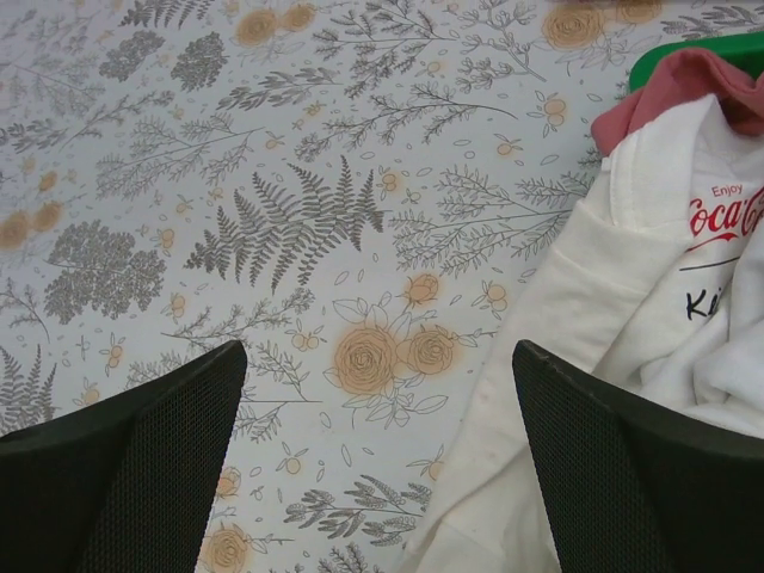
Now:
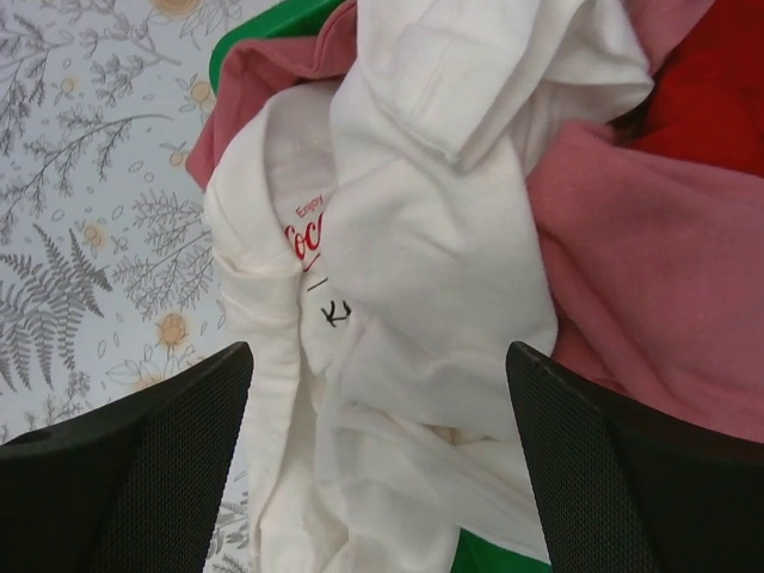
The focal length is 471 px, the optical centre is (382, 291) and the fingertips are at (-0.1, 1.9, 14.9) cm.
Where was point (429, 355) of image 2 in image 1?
out of view
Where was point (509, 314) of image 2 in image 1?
out of view
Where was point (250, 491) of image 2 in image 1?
[445, 475]
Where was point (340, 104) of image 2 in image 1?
out of view
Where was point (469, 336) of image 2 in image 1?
out of view
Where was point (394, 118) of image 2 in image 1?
out of view
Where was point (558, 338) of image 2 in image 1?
out of view
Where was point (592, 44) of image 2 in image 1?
out of view
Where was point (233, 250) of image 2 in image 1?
[621, 202]
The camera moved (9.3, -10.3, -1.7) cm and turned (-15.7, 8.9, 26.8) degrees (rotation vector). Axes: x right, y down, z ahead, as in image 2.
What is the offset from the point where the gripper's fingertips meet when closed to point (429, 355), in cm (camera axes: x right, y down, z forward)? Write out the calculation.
Same point in image 1: out of view, so can't triangulate
Depth: about 17.0 cm
Right of the camera = (x - centre x) * depth / focal length = (429 - 382) * 17.0 / 471 = 1.7 cm
Down from the camera = (y - centre y) * depth / focal length = (355 - 291) * 17.0 / 471 = 2.3 cm
Offset = (right, down, depth) - fingertips = (1.7, 2.3, 17.0) - (-0.1, 1.9, 14.9) = (1.8, 0.4, 2.1) cm
Between the fingers? no
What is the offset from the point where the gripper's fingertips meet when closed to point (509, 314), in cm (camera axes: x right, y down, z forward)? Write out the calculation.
Same point in image 1: out of view, so can't triangulate
Depth: about 15.3 cm
Right of the camera = (x - centre x) * depth / focal length = (509 - 382) * 15.3 / 471 = 4.1 cm
Down from the camera = (y - centre y) * depth / focal length = (314 - 291) * 15.3 / 471 = 0.7 cm
Offset = (right, down, depth) - fingertips = (4.1, 0.7, 15.3) - (-0.1, 1.9, 14.9) = (4.2, -1.2, 0.4) cm
Between the fingers? maybe
